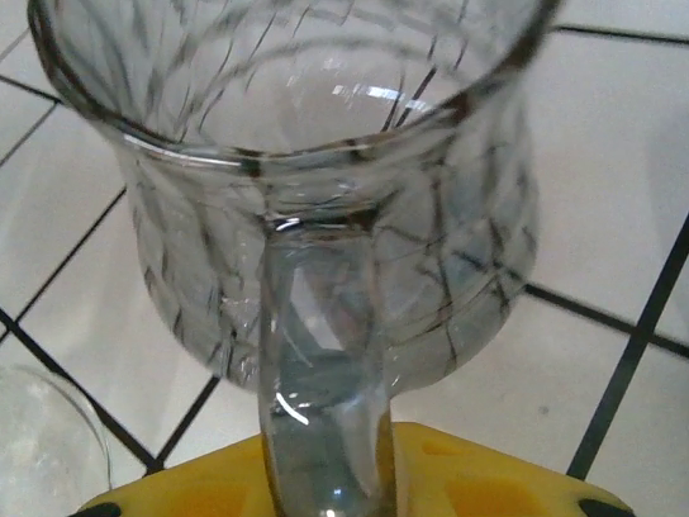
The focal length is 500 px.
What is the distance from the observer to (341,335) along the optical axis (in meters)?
0.069

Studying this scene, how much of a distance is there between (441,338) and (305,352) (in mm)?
75

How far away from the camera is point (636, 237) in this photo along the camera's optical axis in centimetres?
13.7

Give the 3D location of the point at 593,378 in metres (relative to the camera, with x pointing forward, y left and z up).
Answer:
(0.123, -0.061, -0.030)

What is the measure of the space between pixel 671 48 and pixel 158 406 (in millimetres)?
202

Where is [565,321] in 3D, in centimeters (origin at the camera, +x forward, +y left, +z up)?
(13.2, -5.8, -1.7)

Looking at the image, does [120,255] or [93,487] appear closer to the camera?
[93,487]

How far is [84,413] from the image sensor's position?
0.547 ft

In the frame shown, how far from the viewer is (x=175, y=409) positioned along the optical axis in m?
0.156

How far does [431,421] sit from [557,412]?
31 millimetres

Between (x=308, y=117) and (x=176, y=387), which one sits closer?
(x=176, y=387)

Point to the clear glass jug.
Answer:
[310, 185]

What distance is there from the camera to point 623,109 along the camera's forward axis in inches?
6.22

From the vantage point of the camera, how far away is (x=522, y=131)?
0.166 metres

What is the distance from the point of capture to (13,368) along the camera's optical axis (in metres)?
0.188

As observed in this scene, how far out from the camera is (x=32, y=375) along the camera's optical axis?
18.3 centimetres

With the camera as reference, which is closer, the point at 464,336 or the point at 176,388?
the point at 464,336

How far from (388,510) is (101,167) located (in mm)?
218
